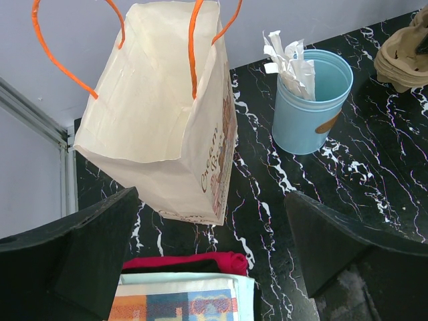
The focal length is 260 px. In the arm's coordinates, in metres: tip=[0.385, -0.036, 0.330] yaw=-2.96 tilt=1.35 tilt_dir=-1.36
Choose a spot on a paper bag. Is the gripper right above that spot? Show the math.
Paper bag: at (167, 134)
Spot straight below the gripper: (238, 261)
Error right in the image ~ -0.120 m
Error up in the image ~ 0.215 m
Image right, in the arm's axes = (cos(yaw), sin(yaw)) = (cos(-2.96), sin(-2.96)) = (-0.984, -0.181)
Image up, in the arm's axes = (-sin(yaw), cos(yaw)) = (0.181, -0.984)
Move = error right * image right + error up * image up = -0.120 * (-0.984, -0.181) + 0.215 * (0.181, -0.984) = (0.157, -0.190) m
Target = tip + move = (0.385, -0.036) + (0.157, -0.190) = (0.542, -0.226) m
Distance to move = sqrt(0.157**2 + (-0.190)**2) = 0.246 m
Lined up (within 0.02 m)? 0.246 >= 0.02, so no
